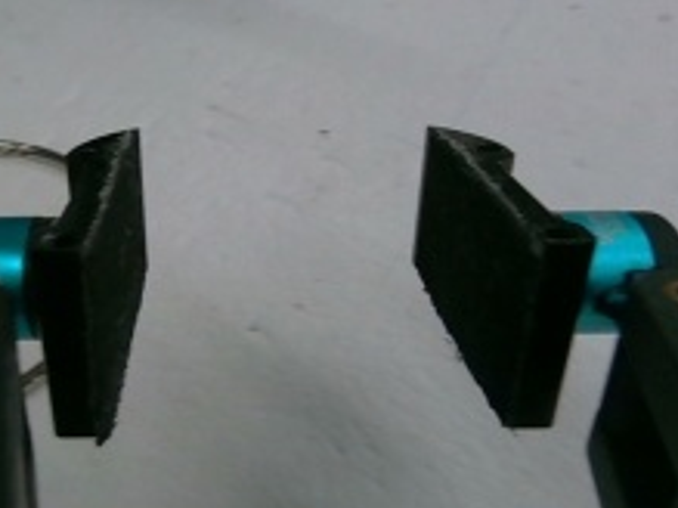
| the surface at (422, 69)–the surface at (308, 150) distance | 48 mm |
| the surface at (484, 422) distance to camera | 142 mm |
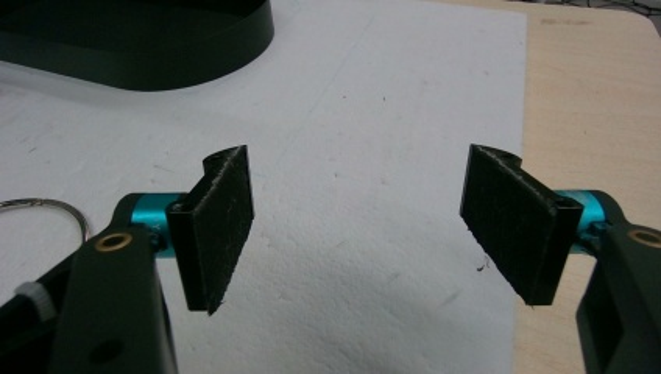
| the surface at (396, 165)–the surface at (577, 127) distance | 117 mm |
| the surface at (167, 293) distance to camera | 133 mm |
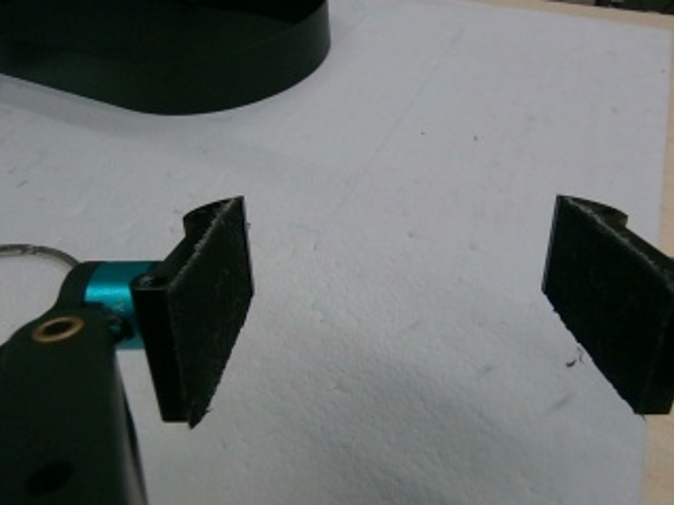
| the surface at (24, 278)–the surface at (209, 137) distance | 104 mm |
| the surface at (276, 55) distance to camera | 244 mm |
